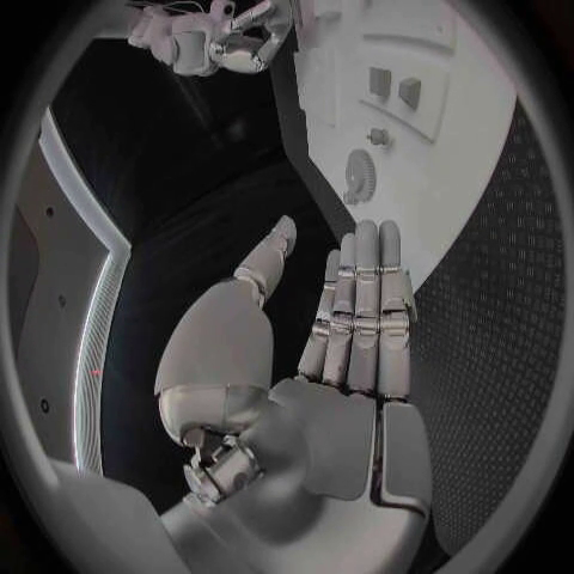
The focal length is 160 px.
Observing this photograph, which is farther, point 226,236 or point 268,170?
point 268,170

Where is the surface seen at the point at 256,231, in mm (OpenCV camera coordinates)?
(-205, -281, 988)

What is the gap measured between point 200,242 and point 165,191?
0.503m

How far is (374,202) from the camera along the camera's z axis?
204 mm

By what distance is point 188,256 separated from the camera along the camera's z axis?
0.981m

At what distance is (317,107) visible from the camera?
0.241 meters

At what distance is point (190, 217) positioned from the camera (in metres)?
1.132

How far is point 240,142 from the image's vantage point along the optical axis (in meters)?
0.970

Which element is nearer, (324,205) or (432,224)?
(432,224)

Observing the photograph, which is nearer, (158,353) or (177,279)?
(158,353)

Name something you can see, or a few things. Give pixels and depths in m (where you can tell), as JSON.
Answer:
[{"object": "board", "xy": [423, 118]}, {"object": "gear", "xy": [359, 176], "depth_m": 0.193}]

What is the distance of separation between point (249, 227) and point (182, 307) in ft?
1.878

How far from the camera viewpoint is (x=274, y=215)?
102.5 cm

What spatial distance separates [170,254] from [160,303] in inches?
12.56

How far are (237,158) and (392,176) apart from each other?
4.078 ft

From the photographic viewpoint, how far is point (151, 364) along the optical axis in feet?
2.376

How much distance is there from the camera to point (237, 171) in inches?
45.14

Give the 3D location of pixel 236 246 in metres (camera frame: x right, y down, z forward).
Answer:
(-0.324, -0.199, 0.957)
